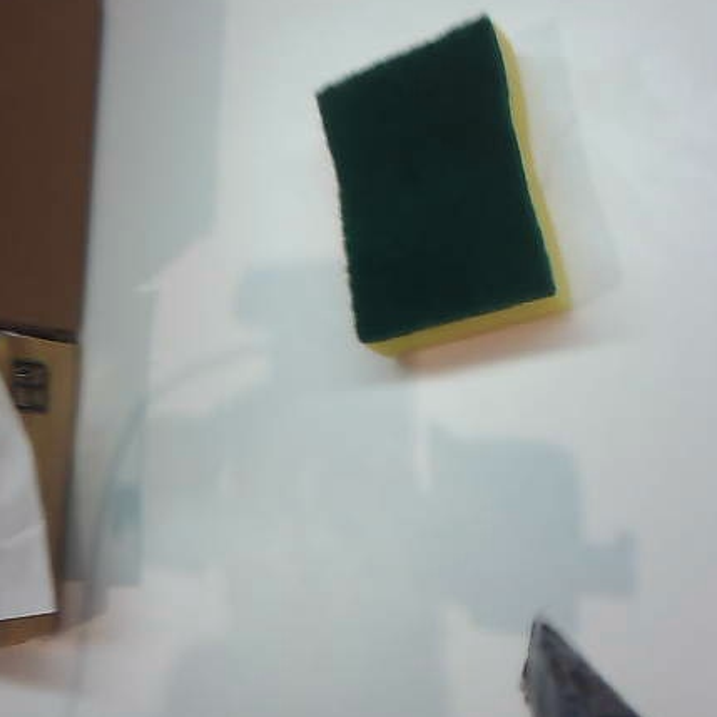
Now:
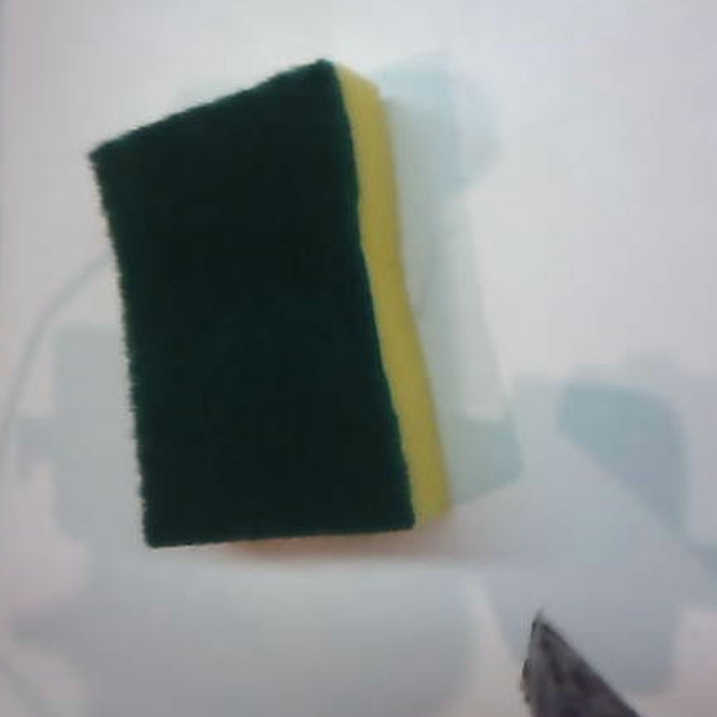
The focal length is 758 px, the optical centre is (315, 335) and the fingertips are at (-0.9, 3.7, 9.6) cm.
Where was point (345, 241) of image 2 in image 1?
[502, 121]
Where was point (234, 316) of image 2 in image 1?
[421, 182]
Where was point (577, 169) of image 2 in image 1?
[649, 81]
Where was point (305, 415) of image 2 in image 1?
[474, 234]
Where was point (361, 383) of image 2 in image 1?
[515, 207]
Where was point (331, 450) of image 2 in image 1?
[494, 253]
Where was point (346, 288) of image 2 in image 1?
[502, 151]
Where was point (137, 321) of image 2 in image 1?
[349, 196]
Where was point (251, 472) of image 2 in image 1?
[435, 278]
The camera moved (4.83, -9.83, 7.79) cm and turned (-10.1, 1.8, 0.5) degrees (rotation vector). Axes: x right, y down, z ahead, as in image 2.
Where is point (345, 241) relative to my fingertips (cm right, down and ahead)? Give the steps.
Match in image 1: (502, 121)
Lens distortion: small
Corrected for the turn = (502, 121) rotated by (10.1, -1.8, -0.5) degrees = (486, -32)
Parallax in y = -32 − 241 = -273 px
Pixels from centre = -32 − 335 = -367 px
Depth = (focal length × move down − pixels from centre × move ahead) ÷ parallax = (758 × (-9.83) − (-367) × 7.79) ÷ (-273) = (-7451.14 − (-2858.93)) ÷ (-273) = -4592.21 ÷ (-273) = 16.8 cm
Right of the camera = (x − centre x) × depth ÷ focal length = (345 − 315) × 16.8 ÷ 758 = 0.7 cm
Down from the camera = (y − centre y) × depth ÷ focal length = (241 − 335) × 16.8 ÷ 758 = -2.1 cm
From the fingertips = (right, down, depth) − fingertips = (0.7, -2.1, 16.8) − (-0.9, 3.7, 9.6) = (1.6, -5.8, 7.2) cm
Would the fingertips close on that exact spot? no
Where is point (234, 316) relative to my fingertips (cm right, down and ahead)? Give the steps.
Match in image 1: (421, 182)
Lens distortion: small
Corrected for the turn = (421, 182) rotated by (10.1, -1.8, -0.5) degrees = (400, 36)
Parallax in y = 36 − 316 = -280 px
Pixels from centre = 36 − 335 = -299 px
Depth = (focal length × move down − pixels from centre × move ahead) ÷ parallax = (758 × (-9.83) − (-299) × 7.79) ÷ (-280) = (-7451.14 − (-2329.21)) ÷ (-280) = -5121.93 ÷ (-280) = 18.3 cm
Right of the camera = (x − centre x) × depth ÷ focal length = (234 − 315) × 18.3 ÷ 758 = -2.0 cm
Down from the camera = (y − centre y) × depth ÷ focal length = (316 − 335) × 18.3 ÷ 758 = -0.5 cm
From the fingertips = (right, down, depth) − fingertips = (-2.0, -0.5, 18.3) − (-0.9, 3.7, 9.6) = (-1.1, -4.2, 8.7) cm
Would the fingertips close on that exact spot? no
